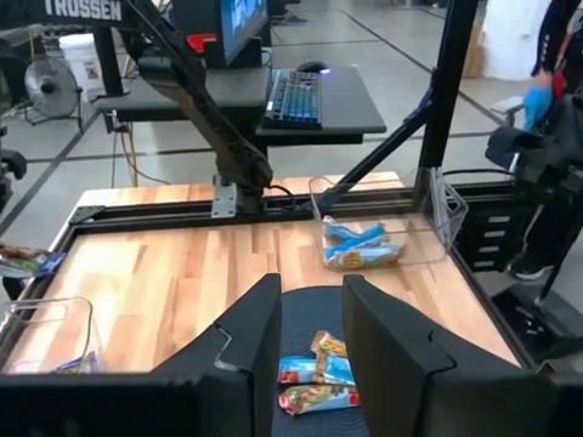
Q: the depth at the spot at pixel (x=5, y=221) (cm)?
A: 233.1cm
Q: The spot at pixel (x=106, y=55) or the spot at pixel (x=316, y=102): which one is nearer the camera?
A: the spot at pixel (x=106, y=55)
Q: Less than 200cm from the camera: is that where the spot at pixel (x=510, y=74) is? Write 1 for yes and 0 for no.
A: 0
